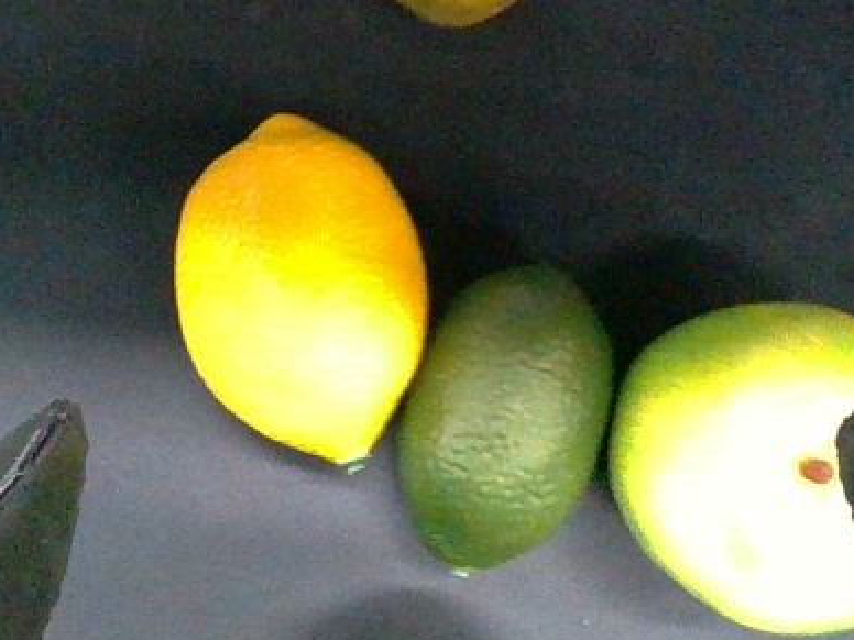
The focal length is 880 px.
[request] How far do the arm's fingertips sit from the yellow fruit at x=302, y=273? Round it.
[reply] 0.11 m
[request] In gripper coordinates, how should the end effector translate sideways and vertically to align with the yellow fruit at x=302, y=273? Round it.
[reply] left: 0.03 m; down: 0.04 m
